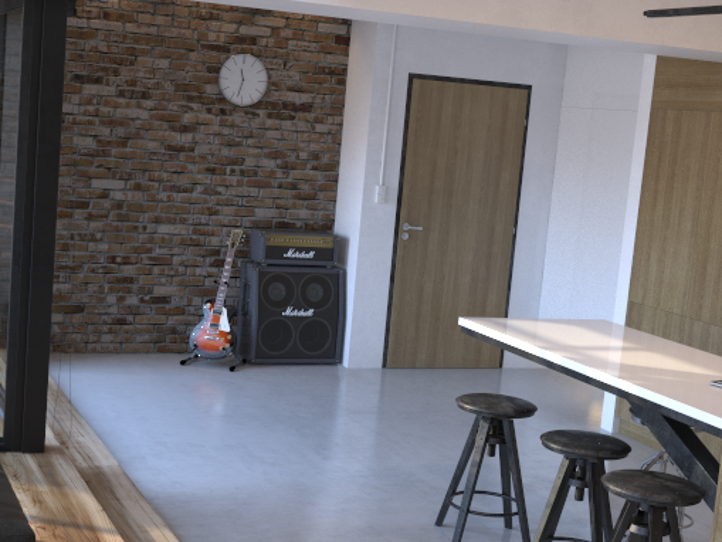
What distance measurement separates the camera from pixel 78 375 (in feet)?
26.4

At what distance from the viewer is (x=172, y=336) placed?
8965 mm

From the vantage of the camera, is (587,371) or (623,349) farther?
(623,349)

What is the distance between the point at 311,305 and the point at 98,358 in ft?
5.04

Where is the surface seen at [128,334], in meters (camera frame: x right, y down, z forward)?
(-1.64, 0.45, 8.84)

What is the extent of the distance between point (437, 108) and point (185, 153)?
182cm

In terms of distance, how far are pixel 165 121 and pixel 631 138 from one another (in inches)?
126

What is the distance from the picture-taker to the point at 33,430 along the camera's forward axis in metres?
5.55

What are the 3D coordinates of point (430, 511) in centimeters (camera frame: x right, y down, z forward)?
(33, 113, 590)

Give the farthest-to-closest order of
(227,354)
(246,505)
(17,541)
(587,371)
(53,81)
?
(227,354) → (246,505) → (53,81) → (587,371) → (17,541)

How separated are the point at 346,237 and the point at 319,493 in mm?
3371

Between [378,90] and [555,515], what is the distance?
4.39 meters

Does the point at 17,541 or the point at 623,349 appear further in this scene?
the point at 623,349

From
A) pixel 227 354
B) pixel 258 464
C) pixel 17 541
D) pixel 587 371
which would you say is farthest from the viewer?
pixel 227 354

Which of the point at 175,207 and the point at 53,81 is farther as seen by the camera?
the point at 175,207

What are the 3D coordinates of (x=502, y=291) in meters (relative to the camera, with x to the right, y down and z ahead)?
(1.06, 0.16, 9.45)

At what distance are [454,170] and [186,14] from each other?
2197 mm

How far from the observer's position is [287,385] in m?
8.31

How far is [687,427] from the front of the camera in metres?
5.08

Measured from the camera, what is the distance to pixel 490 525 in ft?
18.9

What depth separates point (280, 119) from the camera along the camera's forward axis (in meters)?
9.05

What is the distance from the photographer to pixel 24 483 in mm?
5129

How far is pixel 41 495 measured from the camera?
4.99 metres
